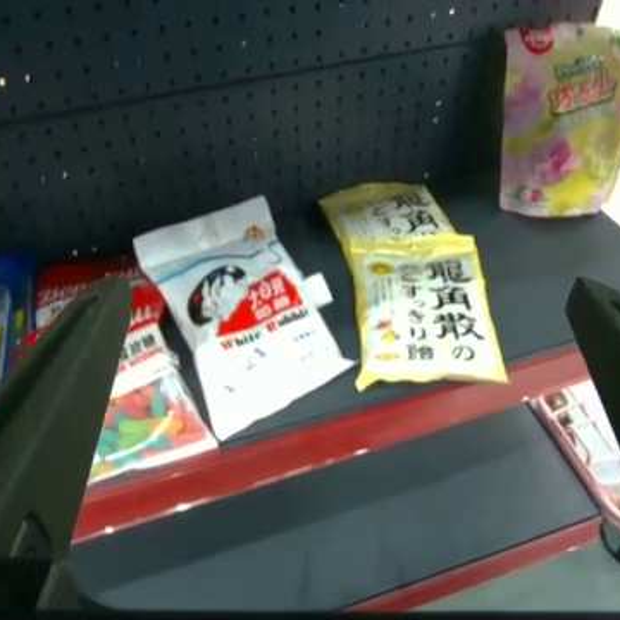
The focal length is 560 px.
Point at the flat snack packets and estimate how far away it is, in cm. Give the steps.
Position in the image: (415, 302)
Edge pixels: (358, 315), (486, 307)
Span in pixels = sqrt((486 - 358)^2 + (315 - 307)^2) = 128 px
True span ≈ 12.4 cm
Distance = focal length * true span / span in pixels = 560 * 12.4 / 128 = 54.2 cm
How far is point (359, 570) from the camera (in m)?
0.786
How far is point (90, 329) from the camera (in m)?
0.105
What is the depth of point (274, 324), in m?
0.514
